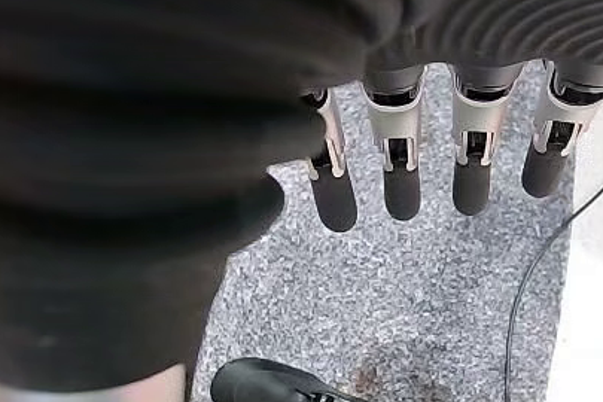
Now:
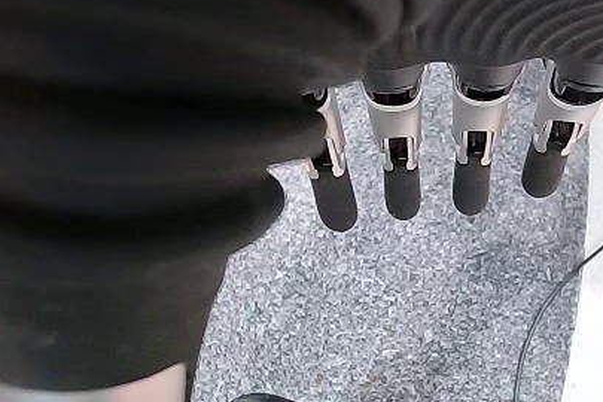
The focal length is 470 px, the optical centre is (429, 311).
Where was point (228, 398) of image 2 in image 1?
[218, 364]
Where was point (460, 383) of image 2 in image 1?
[453, 341]
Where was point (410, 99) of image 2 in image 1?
on the gripper
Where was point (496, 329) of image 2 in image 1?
[487, 287]
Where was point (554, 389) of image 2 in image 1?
[546, 343]
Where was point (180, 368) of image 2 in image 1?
on the gripper
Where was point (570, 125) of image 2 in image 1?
on the gripper
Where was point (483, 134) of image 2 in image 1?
on the gripper
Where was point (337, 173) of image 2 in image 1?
on the gripper
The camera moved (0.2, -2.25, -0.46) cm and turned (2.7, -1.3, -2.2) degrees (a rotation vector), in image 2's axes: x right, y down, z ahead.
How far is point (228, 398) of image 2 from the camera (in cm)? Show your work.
In image 1: (218, 364)
Lens distortion: small
Without the rotation = (218, 364) rotated by (-2.7, 1.3, 2.2) degrees = (227, 378)
Shift in y = 378 − 398 = -20 px
Pixels from centre = 378 − 311 = 67 px
Depth = (focal length × move down − pixels from centre × move ahead) / shift = (470 × (-2.25) − 67 × (-0.46)) / (-20) = (-1057.5 − (-30.82)) / (-20) = -1026.68 / (-20) = 51.3 cm
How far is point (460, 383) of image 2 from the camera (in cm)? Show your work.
In image 1: (453, 341)
Lens distortion: small
Without the rotation = (453, 341) rotated by (-2.7, 1.3, 2.2) degrees = (462, 364)
Shift in y = 364 − 383 = -19 px
Pixels from centre = 364 − 311 = 53 px
Depth = (focal length × move down − pixels from centre × move ahead) / shift = (470 × (-2.25) − 53 × (-0.46)) / (-19) = (-1057.5 − (-24.38)) / (-19) = -1033.12 / (-19) = 54.4 cm
